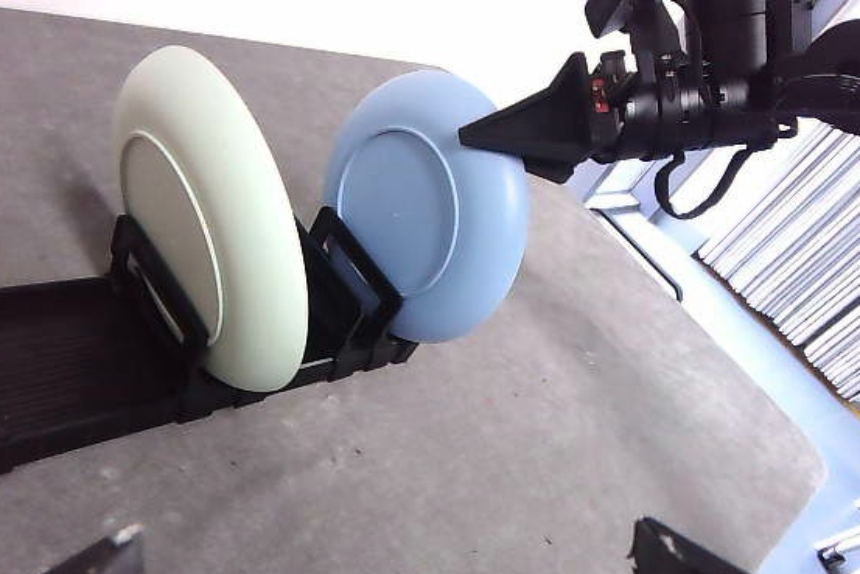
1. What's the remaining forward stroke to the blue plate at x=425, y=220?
39.6 cm
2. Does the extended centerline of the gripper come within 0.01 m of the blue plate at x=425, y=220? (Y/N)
N
